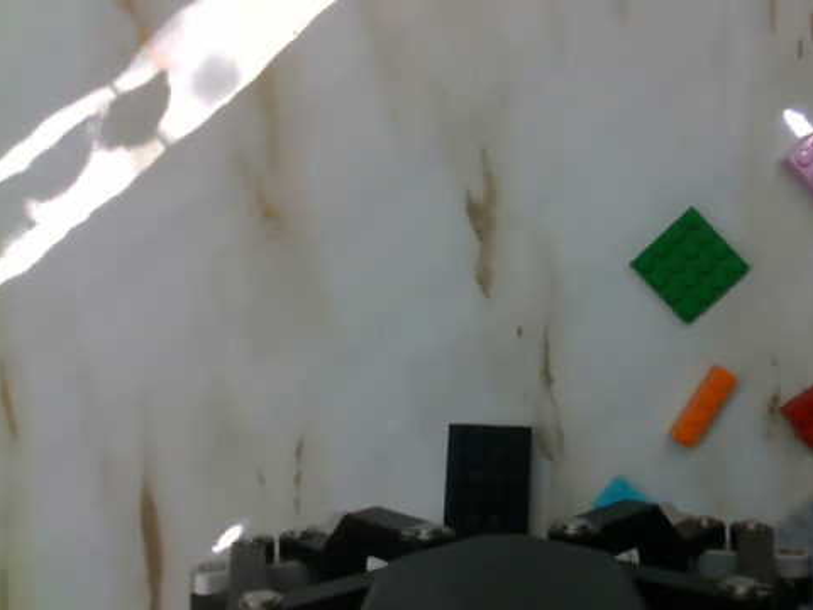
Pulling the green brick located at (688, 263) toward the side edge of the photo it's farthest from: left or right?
Left

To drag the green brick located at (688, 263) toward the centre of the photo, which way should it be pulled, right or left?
Left

